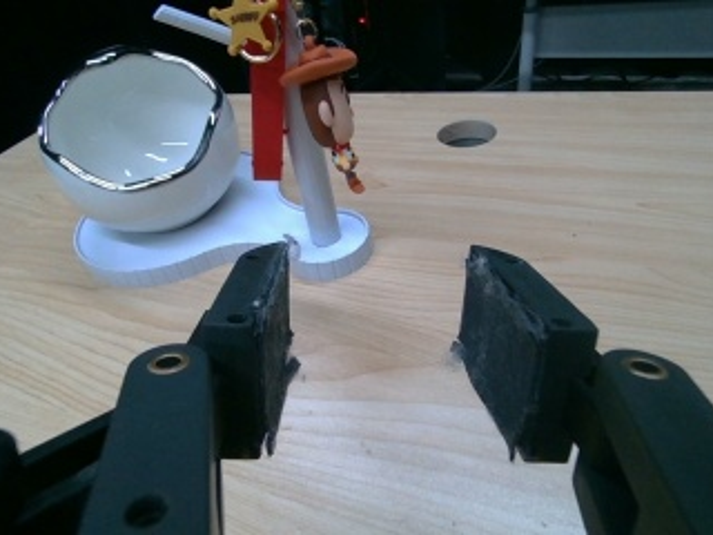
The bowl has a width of 13 cm.
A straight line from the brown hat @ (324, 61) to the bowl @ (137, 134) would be 23 cm long.
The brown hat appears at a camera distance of 21 cm.
